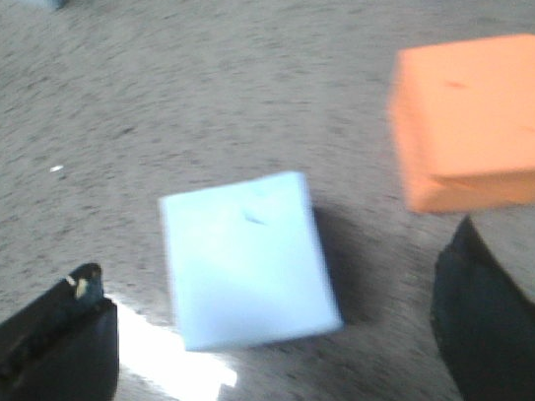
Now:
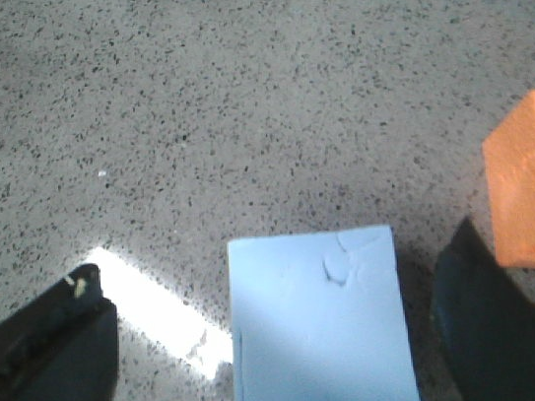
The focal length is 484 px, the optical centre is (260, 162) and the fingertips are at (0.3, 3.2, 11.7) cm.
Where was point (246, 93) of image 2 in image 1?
[182, 87]
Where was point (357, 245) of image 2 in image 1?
[271, 190]
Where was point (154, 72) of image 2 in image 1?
[97, 77]
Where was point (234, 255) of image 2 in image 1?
[170, 212]
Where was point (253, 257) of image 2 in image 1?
[185, 209]
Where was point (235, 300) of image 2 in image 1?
[172, 247]
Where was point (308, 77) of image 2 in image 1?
[236, 69]
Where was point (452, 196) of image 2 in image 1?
[367, 158]
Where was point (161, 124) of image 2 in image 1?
[106, 121]
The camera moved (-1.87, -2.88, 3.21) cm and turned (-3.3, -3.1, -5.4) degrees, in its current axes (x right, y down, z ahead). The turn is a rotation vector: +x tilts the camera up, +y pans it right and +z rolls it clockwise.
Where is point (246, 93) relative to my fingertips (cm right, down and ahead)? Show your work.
Match in image 1: (182, 87)
Lens distortion: small
Without the rotation = (182, 87) rotated by (3.3, 3.1, 5.4) degrees = (217, 53)
Parallax in y = 53 − 93 = -40 px
Pixels from centre = 53 − 162 = -109 px
Depth = (focal length × move down − pixels from centre × move ahead) ÷ parallax = (484 × (-2.88) − (-109) × 3.21) ÷ (-40) = (-1393.92 − (-349.89)) ÷ (-40) = -1044.03 ÷ (-40) = 26.1 cm
Right of the camera = (x − centre x) × depth ÷ focal length = (246 − 260) × 26.1 ÷ 484 = -0.8 cm
Down from the camera = (y − centre y) × depth ÷ focal length = (93 − 162) × 26.1 ÷ 484 = -3.7 cm
From the fingertips = (right, down, depth) − fingertips = (-0.8, -3.7, 26.1) − (0.3, 3.2, 11.7) = (-1.1, -6.9, 14.4) cm
Between the fingers? no
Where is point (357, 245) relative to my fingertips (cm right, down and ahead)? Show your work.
Match in image 1: (271, 190)
Lens distortion: small
Without the rotation = (271, 190) rotated by (3.3, 3.1, 5.4) degrees = (296, 164)
Parallax in y = 164 − 245 = -81 px
Pixels from centre = 164 − 162 = 2 px
Depth = (focal length × move down − pixels from centre × move ahead) ÷ parallax = (484 × (-2.88) − 2 × 3.21) ÷ (-81) = (-1393.92 − 6.42) ÷ (-81) = -1400.34 ÷ (-81) = 17.3 cm
Right of the camera = (x − centre x) × depth ÷ focal length = (357 − 260) × 17.3 ÷ 484 = 3.5 cm
Down from the camera = (y − centre y) × depth ÷ focal length = (245 − 162) × 17.3 ÷ 484 = 3.0 cm
From the fingertips = (right, down, depth) − fingertips = (3.5, 3.0, 17.3) − (0.3, 3.2, 11.7) = (3.2, -0.2, 5.6) cm
Between the fingers? no
